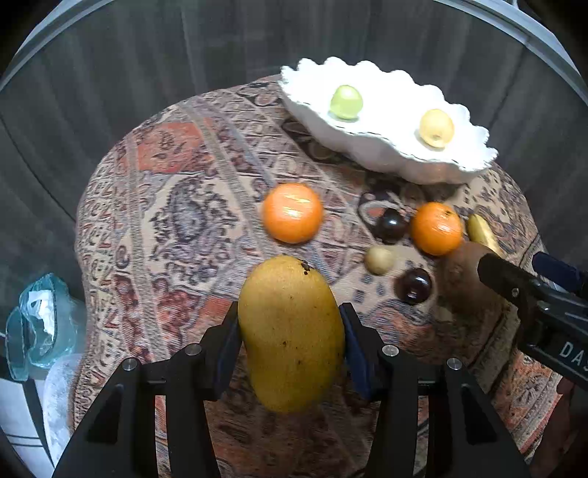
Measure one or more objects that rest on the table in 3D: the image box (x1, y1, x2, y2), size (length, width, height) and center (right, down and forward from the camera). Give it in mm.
1. orange tangerine: [262, 183, 323, 244], [41, 36, 32], [-1, -14, 164] mm
2. small beige round fruit: [364, 245, 395, 275], [21, 17, 17], [63, 17, 158] mm

